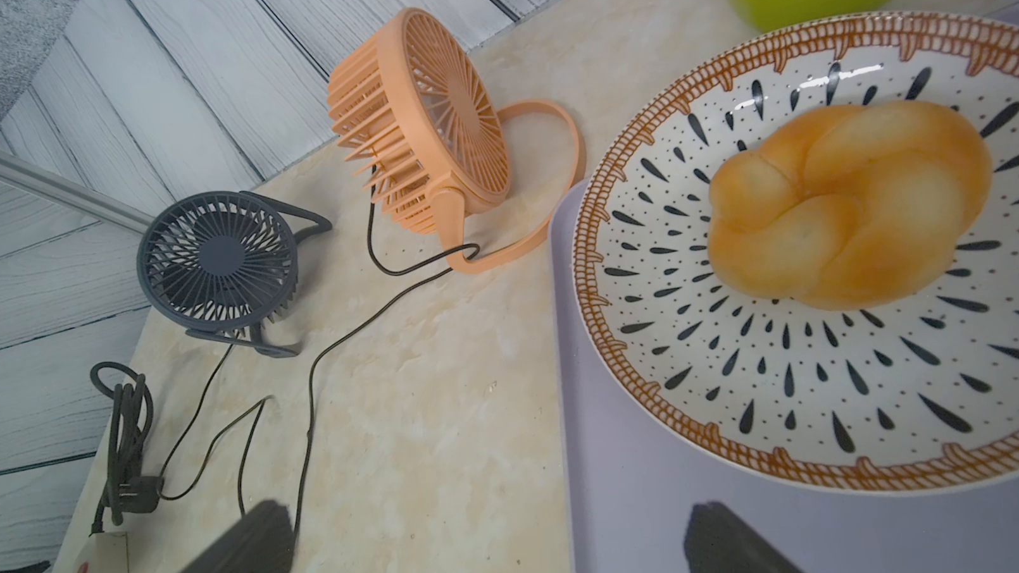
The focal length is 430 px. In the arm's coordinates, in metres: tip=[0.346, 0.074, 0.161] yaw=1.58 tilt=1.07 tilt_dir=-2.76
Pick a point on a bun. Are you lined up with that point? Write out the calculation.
Bun: at (843, 203)
Going straight down, the gripper lands at: (662, 512)
Gap right in the image ≈ 0.099 m
Gap up in the image ≈ 0.101 m
Image right, in the arm's axes = (cos(yaw), sin(yaw)) = (cos(1.58), sin(1.58)) = (-0.009, 1.000)
Image up, in the arm's axes = (-sin(yaw), cos(yaw)) = (-1.000, -0.009)
Move = gap right × image right + gap up × image up = 0.099 × (-0.009, 1.000) + 0.101 × (-1.000, -0.009) = (-0.102, 0.098) m
Target = tip + move = (0.346, 0.074) + (-0.102, 0.098) = (0.244, 0.172) m
Length of the move = √((-0.102)² + 0.098²) = 0.141 m
Lined up (within 0.02 m)? 0.141 ≥ 0.02, so no
